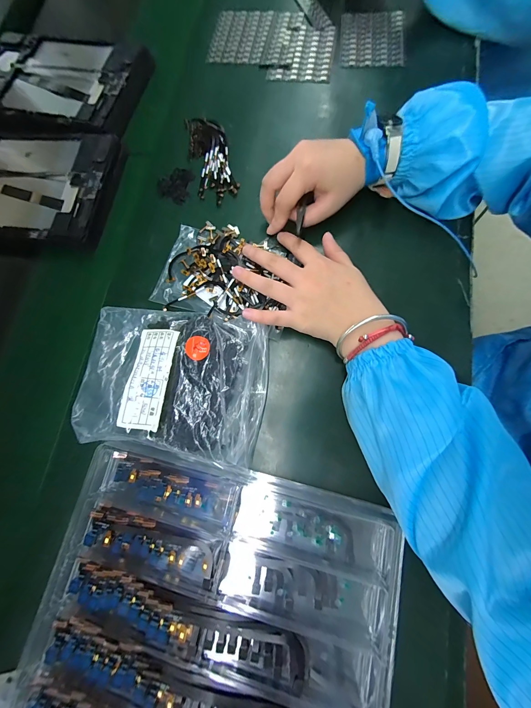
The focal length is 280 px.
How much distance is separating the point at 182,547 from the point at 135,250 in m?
0.309

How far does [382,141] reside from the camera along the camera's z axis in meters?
0.258

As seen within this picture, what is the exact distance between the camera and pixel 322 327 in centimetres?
25.1

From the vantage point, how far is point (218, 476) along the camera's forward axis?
9.72 inches

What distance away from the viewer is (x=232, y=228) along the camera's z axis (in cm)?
31.5

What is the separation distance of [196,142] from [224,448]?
36.7cm

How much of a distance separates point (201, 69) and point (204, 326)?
381mm

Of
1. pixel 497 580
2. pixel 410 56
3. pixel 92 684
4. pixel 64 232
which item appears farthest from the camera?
pixel 410 56

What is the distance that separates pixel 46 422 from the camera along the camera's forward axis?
31.51 inches

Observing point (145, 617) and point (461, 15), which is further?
point (461, 15)

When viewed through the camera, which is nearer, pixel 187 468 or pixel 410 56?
pixel 187 468

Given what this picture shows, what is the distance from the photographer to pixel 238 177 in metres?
0.332

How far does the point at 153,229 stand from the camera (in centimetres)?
32.4

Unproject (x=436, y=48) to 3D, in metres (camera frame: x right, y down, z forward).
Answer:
(0.224, -0.399, 0.361)

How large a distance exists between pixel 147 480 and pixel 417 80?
552 mm

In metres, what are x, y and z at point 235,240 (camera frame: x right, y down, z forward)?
(-0.034, -0.128, 0.312)

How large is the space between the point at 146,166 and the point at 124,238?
10.6cm

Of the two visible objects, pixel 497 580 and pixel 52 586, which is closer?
pixel 497 580

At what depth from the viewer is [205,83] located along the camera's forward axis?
37.3cm

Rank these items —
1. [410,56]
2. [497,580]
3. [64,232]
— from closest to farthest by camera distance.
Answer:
[497,580]
[64,232]
[410,56]

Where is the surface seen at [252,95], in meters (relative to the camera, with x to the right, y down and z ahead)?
(-0.017, -0.341, 0.364)

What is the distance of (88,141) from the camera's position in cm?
34.8

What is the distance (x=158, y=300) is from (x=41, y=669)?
32.4 centimetres
